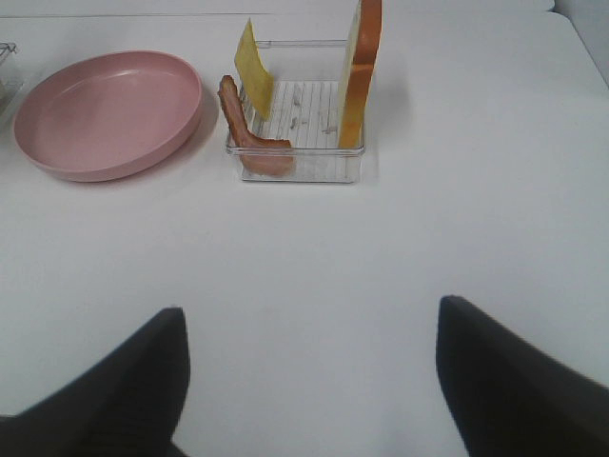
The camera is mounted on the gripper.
(1) The bacon strip at 273,166 — left of the gripper or not? (yes/no)
Solution: Yes
(2) Do we move right or left to line up with the bread at 364,33?
Solution: Right
(3) What's the distance to the bacon strip at 273,166 from the camera position (cm)? Roughly is fine. Write numbers in words.
Solution: Forty-six centimetres
(4) wrist camera vertical offset from the gripper's centerline to the bread at 364,33
In cm, please. Roughly is fine. Write numbers in words.
Solution: Seven centimetres up
(5) depth from camera for the bread at 364,33
In cm, please. Roughly is fine. Write numbers in words.
Solution: Forty-one centimetres
